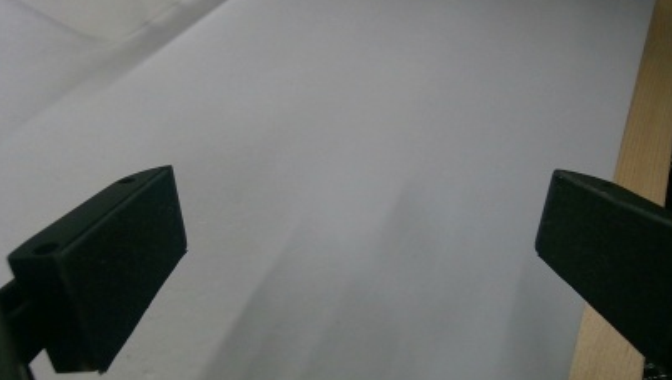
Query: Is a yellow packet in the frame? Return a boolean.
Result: false
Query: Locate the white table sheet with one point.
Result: (357, 114)
